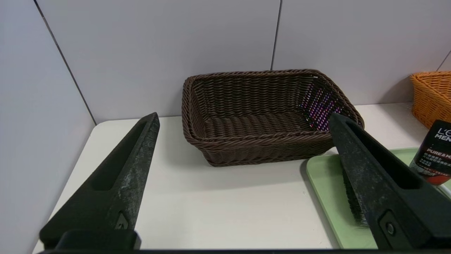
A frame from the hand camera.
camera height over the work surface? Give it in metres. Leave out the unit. 0.337
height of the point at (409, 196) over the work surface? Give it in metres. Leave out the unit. 0.275
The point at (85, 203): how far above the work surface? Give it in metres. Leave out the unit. 0.276
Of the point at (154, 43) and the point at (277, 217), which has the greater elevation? point at (154, 43)
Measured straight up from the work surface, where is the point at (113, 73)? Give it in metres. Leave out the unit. 0.120
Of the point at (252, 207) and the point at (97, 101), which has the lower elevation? point at (252, 207)
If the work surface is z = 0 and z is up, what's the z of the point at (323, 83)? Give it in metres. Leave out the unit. 0.095
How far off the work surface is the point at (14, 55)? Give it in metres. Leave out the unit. 0.205
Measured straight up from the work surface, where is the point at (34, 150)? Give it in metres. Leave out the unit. 0.086
